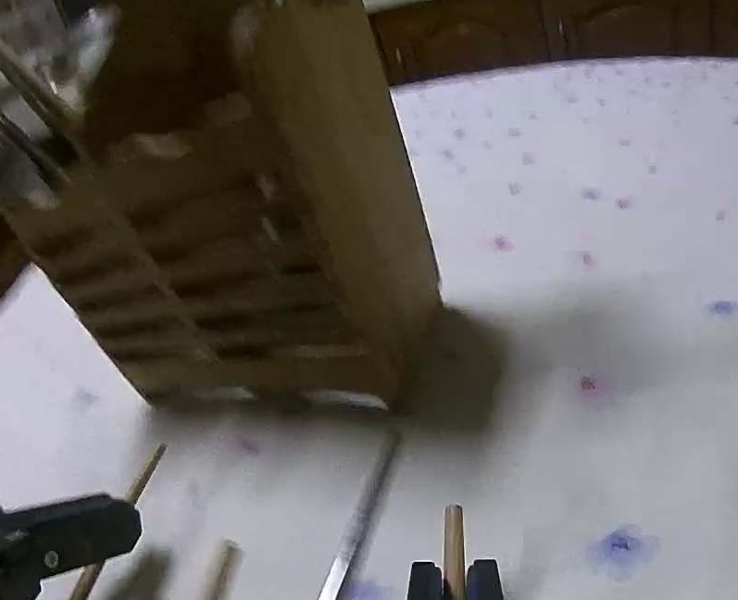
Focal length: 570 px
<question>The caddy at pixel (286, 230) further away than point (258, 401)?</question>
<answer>no</answer>
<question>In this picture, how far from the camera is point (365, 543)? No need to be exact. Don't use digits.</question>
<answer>six inches</answer>
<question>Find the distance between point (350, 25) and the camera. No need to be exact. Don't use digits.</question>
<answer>six inches</answer>
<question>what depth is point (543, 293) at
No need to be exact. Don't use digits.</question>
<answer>nine inches</answer>
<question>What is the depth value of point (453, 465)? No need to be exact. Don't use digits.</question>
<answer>seven inches</answer>
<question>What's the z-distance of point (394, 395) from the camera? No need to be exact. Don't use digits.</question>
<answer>eight inches</answer>
